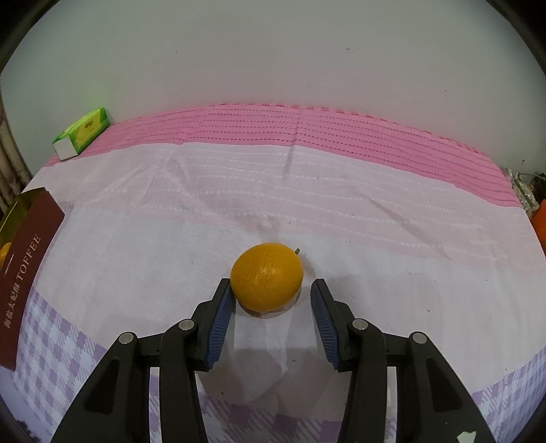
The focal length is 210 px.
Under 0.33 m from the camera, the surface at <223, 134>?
yes

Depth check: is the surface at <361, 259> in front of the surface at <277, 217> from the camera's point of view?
yes

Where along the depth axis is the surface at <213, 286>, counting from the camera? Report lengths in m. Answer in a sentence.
From where the picture was taken, the surface at <213, 286> is about 0.128 m away.

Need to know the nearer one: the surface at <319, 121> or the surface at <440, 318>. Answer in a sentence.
Of the surface at <319, 121> and the surface at <440, 318>, nearest the camera position is the surface at <440, 318>.

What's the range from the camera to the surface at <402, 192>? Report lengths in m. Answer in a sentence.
The surface at <402, 192> sits 0.185 m from the camera.

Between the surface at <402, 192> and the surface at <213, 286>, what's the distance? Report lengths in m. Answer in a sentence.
Going straight from the surface at <402, 192> to the surface at <213, 286> covers 0.198 m.

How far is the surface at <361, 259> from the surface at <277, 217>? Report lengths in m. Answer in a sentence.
Between the surface at <361, 259> and the surface at <277, 217>, the distance is 0.071 m.

